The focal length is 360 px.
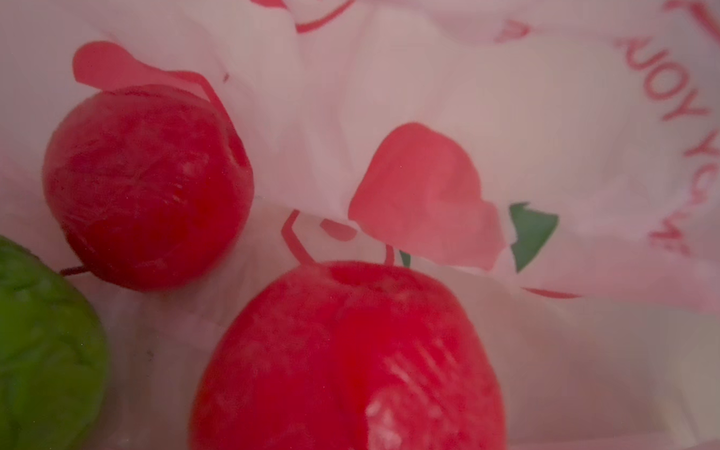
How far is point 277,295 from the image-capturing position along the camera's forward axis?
77mm

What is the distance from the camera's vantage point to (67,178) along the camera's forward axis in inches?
3.74

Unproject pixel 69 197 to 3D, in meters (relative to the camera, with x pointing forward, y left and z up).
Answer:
(0.093, 0.079, 0.007)

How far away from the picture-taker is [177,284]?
112 millimetres

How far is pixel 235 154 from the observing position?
118 mm

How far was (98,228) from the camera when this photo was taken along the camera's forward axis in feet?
0.302

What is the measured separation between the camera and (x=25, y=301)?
0.267 ft

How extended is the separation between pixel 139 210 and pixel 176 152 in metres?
0.018

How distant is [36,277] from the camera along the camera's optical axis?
0.088 m

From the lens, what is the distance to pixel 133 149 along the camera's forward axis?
0.096 meters

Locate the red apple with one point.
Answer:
(347, 395)

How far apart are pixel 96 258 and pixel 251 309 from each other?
55 millimetres

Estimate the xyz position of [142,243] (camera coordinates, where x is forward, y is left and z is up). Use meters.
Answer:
(0.096, 0.060, -0.005)

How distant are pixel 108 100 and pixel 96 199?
0.031 m

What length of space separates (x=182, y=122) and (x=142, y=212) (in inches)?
1.13
